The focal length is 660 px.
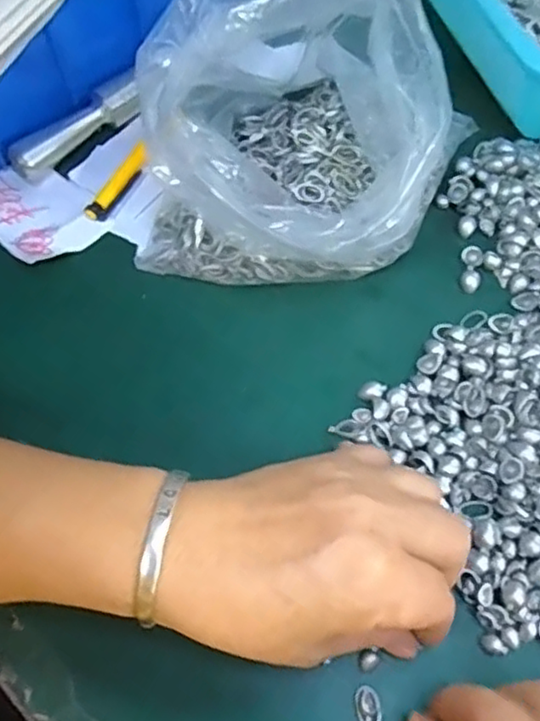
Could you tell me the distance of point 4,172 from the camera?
383mm

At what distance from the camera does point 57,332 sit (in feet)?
1.11

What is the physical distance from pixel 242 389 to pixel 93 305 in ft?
0.30

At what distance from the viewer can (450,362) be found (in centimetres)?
32.7

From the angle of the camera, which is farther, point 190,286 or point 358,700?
point 190,286

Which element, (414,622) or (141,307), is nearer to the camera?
(414,622)

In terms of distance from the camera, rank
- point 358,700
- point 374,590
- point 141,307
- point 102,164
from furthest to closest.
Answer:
point 102,164, point 141,307, point 358,700, point 374,590

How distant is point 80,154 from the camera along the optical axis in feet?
1.28

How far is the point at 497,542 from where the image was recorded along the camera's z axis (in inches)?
11.41

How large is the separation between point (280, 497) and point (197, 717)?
0.10 metres

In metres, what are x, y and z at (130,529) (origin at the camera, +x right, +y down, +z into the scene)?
(-0.048, 0.058, 0.228)

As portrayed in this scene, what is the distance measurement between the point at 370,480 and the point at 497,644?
9.8 centimetres

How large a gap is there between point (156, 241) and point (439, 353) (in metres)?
0.16

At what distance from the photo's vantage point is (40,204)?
37.6 cm

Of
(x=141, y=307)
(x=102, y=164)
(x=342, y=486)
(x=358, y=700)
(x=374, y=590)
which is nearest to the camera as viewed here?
(x=374, y=590)

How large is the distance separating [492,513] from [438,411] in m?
0.05

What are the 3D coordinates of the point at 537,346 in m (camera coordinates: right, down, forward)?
(0.131, -0.007, 0.320)

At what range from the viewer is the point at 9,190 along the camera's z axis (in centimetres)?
37.9

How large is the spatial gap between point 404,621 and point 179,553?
0.08 metres

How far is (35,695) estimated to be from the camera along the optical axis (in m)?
0.27

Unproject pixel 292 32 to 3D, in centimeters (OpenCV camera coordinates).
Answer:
(1.2, -16.8, 34.1)

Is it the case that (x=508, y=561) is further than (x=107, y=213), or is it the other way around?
(x=107, y=213)

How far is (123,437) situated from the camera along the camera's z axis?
12.68 inches
